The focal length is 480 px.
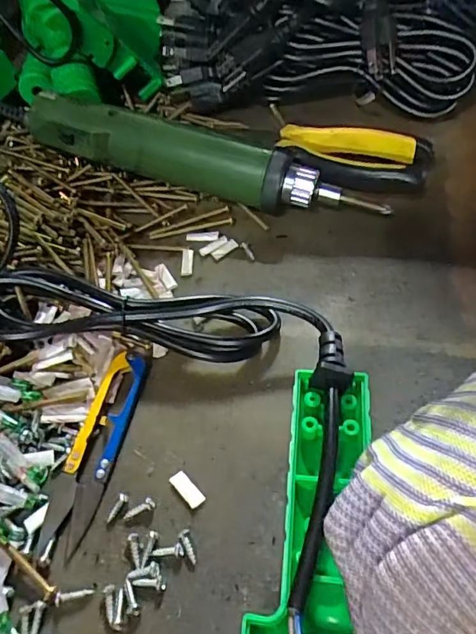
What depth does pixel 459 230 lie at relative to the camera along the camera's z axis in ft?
1.00

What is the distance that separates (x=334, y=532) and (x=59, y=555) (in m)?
0.13

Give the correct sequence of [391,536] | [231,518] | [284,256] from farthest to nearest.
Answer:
[284,256]
[231,518]
[391,536]

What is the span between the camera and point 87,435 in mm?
238

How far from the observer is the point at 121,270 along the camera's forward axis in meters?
0.30

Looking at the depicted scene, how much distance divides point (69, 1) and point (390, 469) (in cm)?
35.5

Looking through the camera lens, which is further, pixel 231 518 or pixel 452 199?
pixel 452 199

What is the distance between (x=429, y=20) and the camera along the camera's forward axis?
0.35 m

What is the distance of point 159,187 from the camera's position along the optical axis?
34.6 centimetres

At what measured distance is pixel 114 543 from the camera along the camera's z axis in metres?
0.21

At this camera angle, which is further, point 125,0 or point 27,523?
point 125,0

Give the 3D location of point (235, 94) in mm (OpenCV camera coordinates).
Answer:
(-2, -177, 384)

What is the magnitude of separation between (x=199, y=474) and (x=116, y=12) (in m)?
0.40

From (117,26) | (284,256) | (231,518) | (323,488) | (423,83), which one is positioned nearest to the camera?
(323,488)

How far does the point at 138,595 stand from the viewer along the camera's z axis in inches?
7.82

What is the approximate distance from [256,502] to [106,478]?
0.07 meters

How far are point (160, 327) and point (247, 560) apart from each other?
0.12 metres

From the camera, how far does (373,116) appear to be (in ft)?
1.26

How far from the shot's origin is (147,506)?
0.716 feet

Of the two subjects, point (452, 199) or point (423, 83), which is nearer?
point (452, 199)

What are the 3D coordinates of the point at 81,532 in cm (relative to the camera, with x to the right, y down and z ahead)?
(-7.0, 9.7, 21.8)

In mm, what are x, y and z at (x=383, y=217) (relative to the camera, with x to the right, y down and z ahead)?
(94, -65, 315)

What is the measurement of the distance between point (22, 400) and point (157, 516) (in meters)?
0.09
